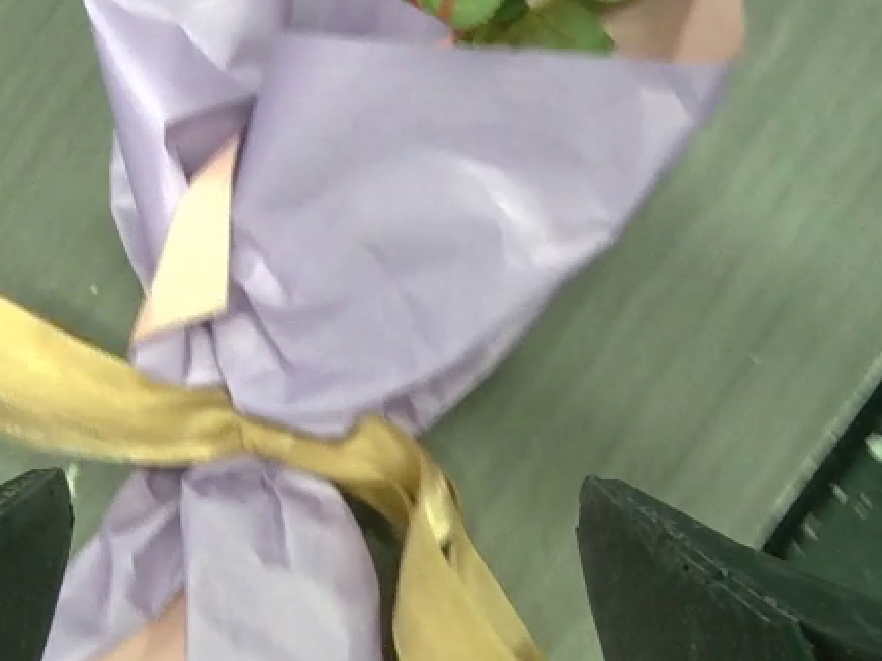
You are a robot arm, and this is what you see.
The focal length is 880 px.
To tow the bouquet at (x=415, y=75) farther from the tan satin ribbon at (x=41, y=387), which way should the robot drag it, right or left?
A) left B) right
B
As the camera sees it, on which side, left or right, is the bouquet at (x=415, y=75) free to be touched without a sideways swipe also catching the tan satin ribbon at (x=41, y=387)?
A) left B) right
B
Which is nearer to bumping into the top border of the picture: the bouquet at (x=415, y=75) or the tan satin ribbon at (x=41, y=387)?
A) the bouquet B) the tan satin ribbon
A
